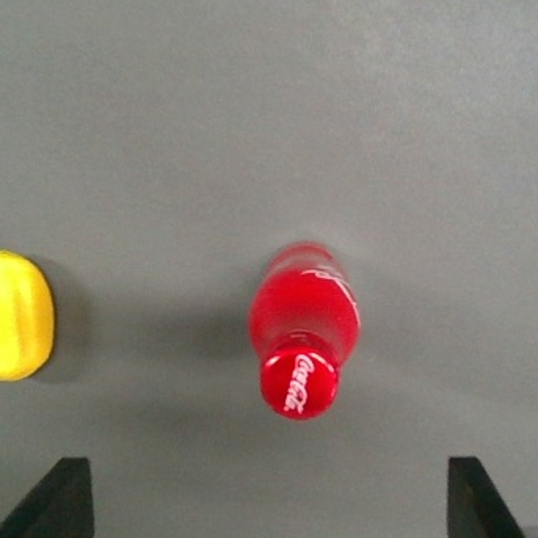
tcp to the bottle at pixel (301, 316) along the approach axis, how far 3.1 in
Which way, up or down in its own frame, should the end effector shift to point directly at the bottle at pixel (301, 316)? Up
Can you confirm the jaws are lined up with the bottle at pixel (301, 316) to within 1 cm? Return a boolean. False
